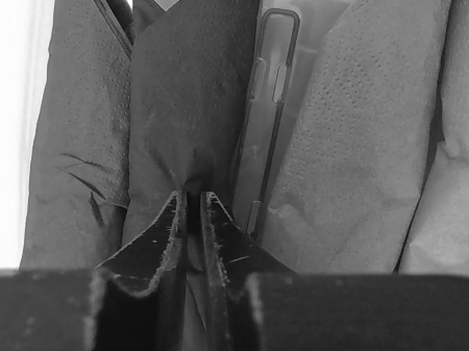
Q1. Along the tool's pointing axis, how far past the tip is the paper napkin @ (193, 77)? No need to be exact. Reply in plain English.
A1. Only counting the approach direction, the paper napkin @ (193, 77) is forward of the fingertip plane by 0.02 metres.

